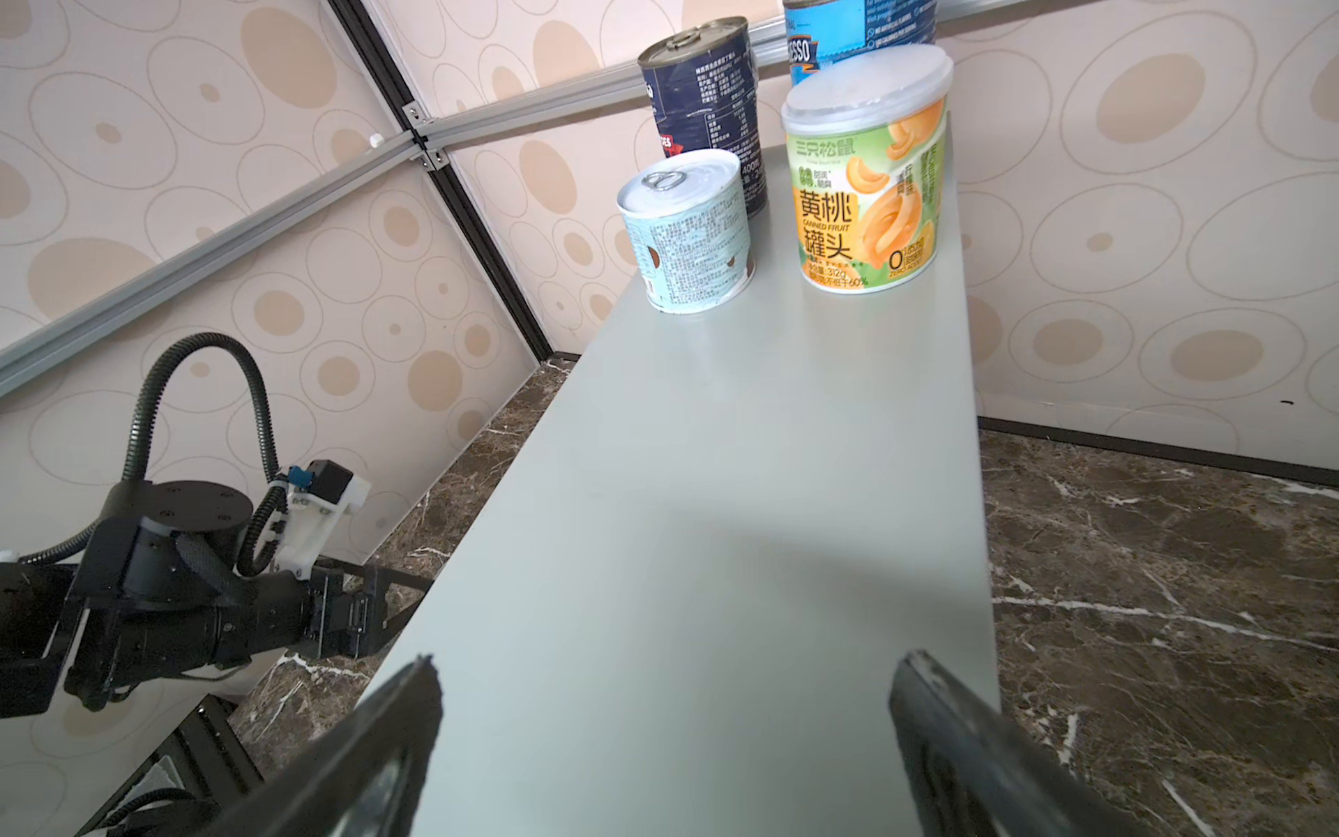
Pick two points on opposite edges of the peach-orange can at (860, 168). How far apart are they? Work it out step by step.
Actual span ≈ 7.1 cm
Edges: (790, 168), (942, 168)
Apparent span = 942 − 790 = 152 px
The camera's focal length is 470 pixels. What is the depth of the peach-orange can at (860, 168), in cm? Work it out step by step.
Distance = focal length × actual span ÷ apparent span = 470 × 7.1 ÷ 152 = 22.0 cm
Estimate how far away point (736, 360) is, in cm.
24.7
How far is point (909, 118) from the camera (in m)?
0.200
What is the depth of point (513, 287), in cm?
93.8
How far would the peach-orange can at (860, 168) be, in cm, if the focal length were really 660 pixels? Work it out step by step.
Distance = focal length × actual span ÷ apparent span = 660 × 7.1 ÷ 152 = 30.8 cm
